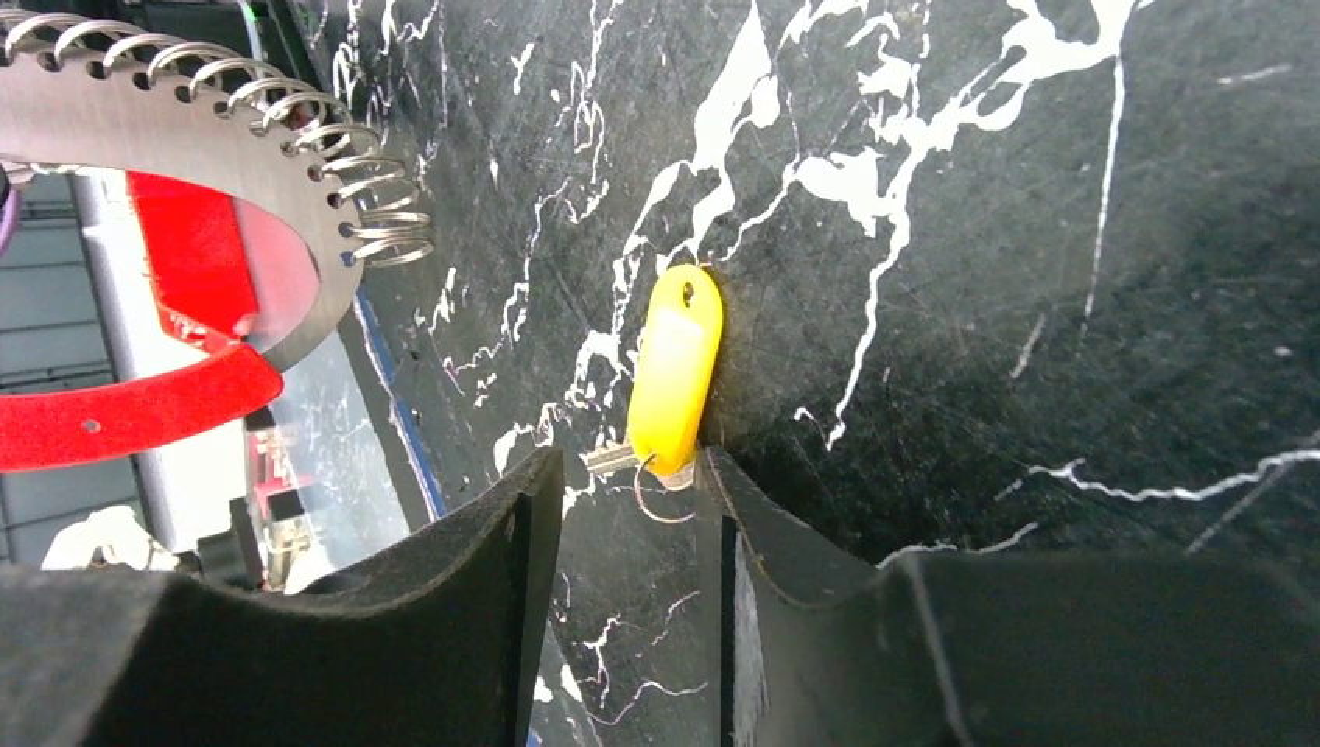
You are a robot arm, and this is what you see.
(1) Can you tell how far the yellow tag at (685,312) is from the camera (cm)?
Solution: ~14.4 cm
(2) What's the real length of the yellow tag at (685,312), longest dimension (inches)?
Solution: ~1.9 in
